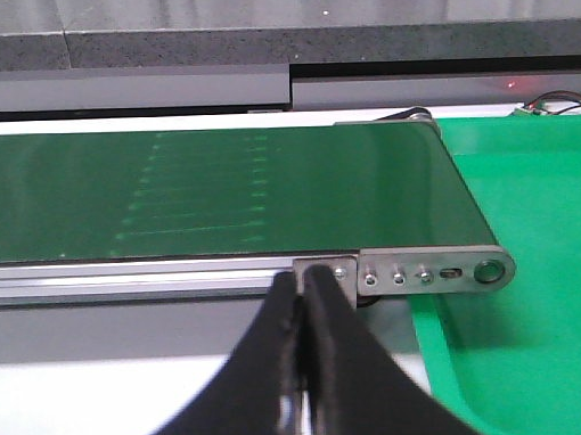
How much more must the gripper move forward for its fingers to be level with the green tray @ <553, 240>? Reply in plain English.
Close to 25.8 centimetres.

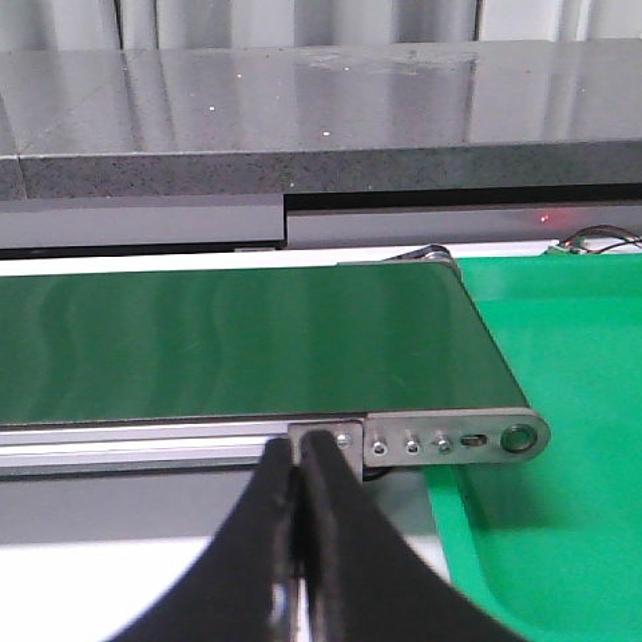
How much more must the gripper move forward for its fingers to be level with the green tray @ <593, 442>? Reply in plain English.
Close to 22.1 centimetres.

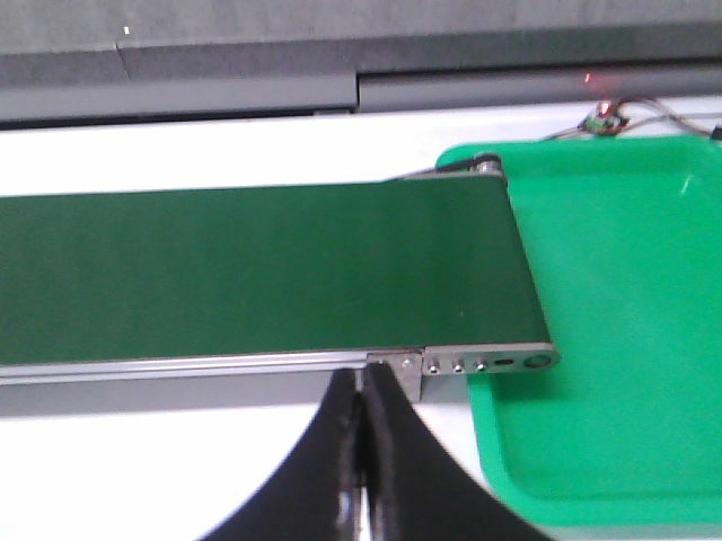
How much more must the gripper move forward for its fingers to be level with the green tray @ <609, 327>? Reply in plain English.
Close to 26.8 centimetres.

